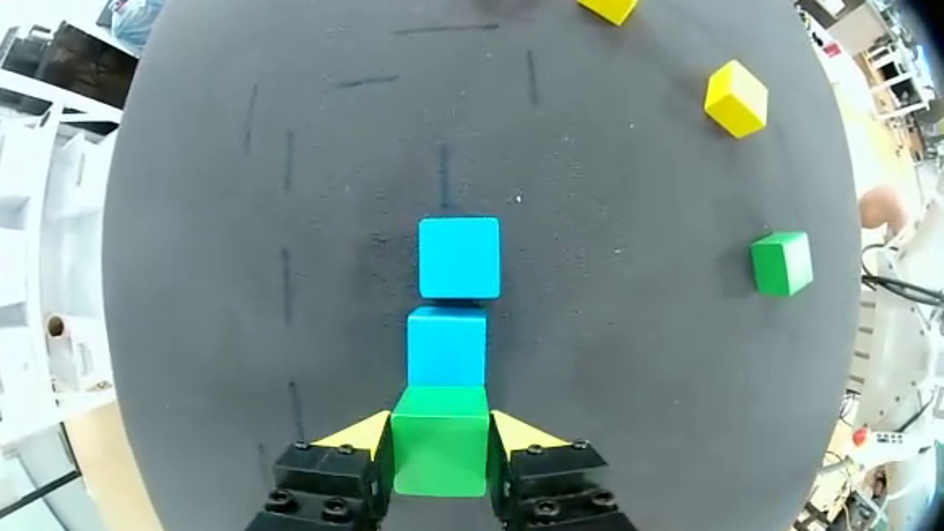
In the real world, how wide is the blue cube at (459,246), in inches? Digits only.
1.2
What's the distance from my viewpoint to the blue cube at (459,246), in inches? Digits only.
5.0
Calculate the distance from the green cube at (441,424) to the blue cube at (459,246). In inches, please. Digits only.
2.5
